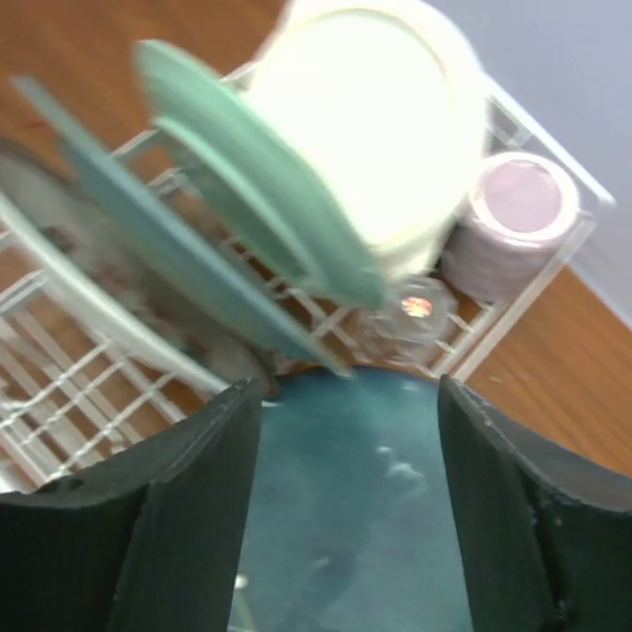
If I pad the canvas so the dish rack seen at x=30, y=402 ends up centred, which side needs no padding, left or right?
right
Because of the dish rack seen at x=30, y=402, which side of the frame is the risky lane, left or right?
left
